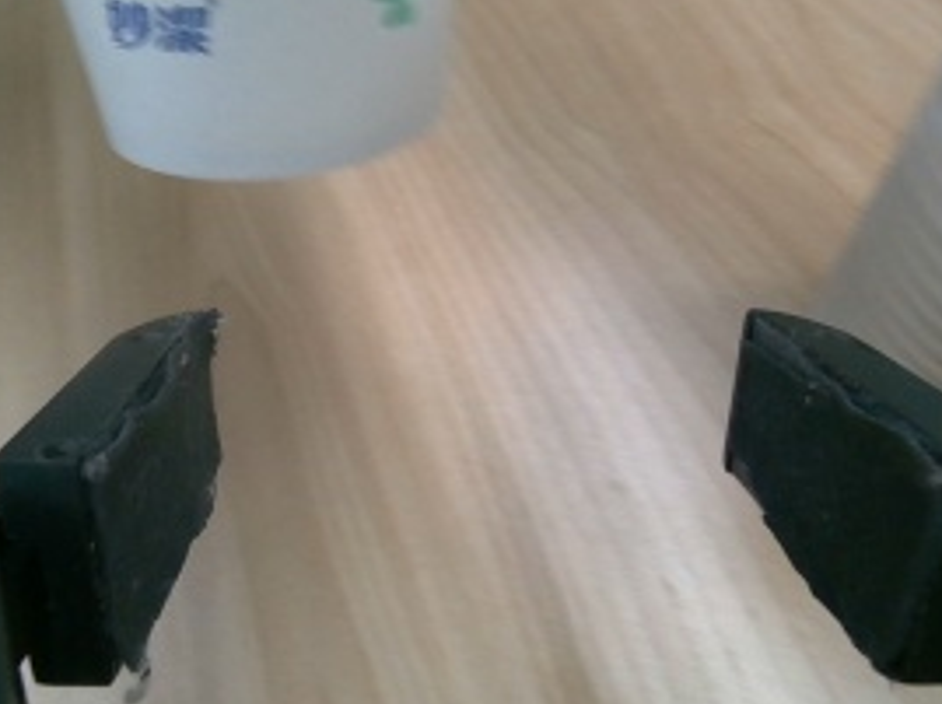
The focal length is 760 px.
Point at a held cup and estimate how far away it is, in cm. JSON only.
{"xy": [257, 19], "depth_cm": 9.3}
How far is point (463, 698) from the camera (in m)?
0.162
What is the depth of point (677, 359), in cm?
20.0
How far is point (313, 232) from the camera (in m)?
0.240
